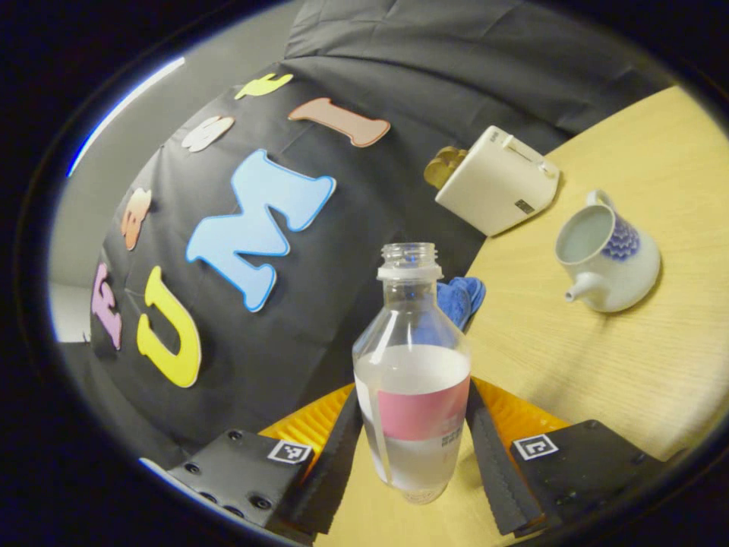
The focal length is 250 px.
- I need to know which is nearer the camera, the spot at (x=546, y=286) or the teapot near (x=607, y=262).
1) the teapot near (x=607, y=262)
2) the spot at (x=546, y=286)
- 1)
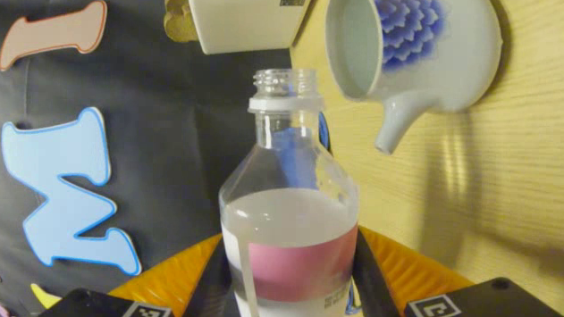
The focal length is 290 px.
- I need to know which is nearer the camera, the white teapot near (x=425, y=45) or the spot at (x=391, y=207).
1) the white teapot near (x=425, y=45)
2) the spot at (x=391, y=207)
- 1)
